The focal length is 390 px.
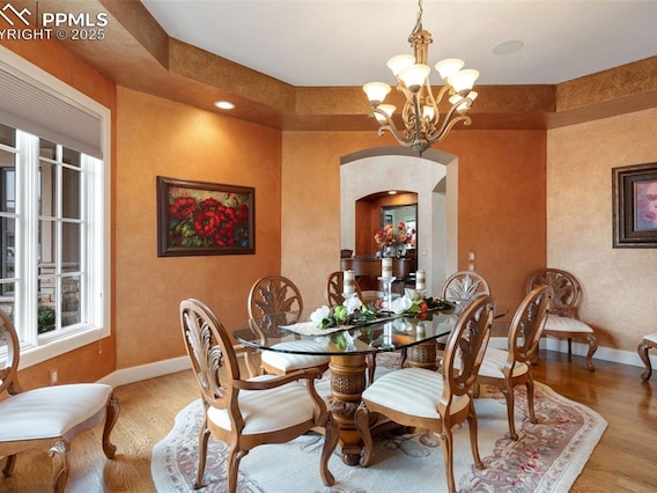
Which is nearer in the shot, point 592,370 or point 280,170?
point 592,370

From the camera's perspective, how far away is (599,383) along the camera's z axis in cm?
353

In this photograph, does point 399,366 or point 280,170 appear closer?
point 399,366

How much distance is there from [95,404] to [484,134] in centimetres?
474

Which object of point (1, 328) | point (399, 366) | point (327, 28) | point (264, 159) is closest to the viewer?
point (1, 328)

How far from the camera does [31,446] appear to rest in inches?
69.4

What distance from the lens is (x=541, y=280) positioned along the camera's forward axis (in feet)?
15.5

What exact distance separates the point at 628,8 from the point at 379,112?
76.2 inches

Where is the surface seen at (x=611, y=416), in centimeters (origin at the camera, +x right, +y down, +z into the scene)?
(208, 125, 284)

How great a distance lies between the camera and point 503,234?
483 centimetres

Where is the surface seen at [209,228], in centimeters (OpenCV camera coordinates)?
(-127, -19, 419)

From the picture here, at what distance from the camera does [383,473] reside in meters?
2.12

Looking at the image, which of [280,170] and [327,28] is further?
[280,170]

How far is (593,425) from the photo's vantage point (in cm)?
267

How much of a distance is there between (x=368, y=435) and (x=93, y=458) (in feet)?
5.34

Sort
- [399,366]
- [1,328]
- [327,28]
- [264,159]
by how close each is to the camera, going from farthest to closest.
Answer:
[264,159]
[399,366]
[327,28]
[1,328]

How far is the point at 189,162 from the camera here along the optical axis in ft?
13.2

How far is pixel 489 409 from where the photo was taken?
2.95 metres

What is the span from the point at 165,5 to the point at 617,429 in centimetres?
433

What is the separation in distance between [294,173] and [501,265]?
2.83m

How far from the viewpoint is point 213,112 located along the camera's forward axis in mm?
4203

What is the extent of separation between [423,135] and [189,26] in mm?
2043

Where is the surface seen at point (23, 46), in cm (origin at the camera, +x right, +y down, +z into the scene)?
(-194, -127, 250)
